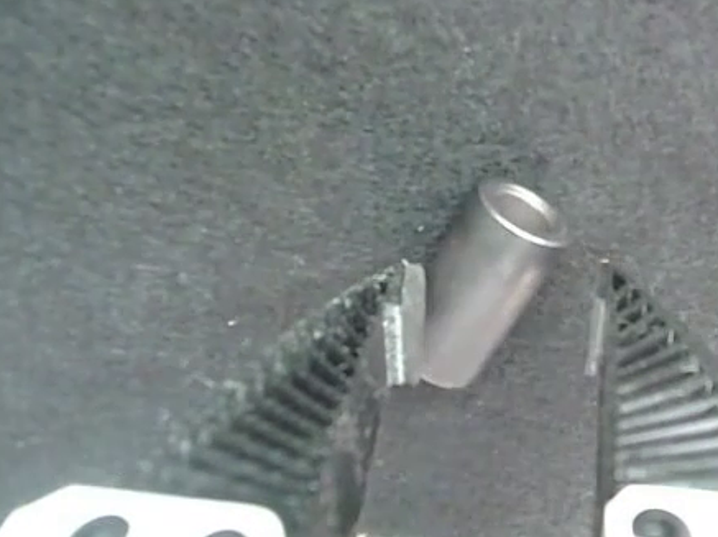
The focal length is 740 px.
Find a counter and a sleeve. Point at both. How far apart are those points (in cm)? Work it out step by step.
Counter: pixel (173, 36), depth: about 11.9 cm
Sleeve: pixel (485, 299), depth: about 12.9 cm
Offset in the image plane: about 6.7 cm
Depth offset = 12.9 - 11.9 = 1.0 cm
Total distance = sqrt(offset in the image plane^2 + depth offset^2) = sqrt(6.7^2 + 1.0^2) = 6.8 cm
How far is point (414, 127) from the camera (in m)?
0.128
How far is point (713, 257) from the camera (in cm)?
14.4
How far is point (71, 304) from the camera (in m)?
0.145
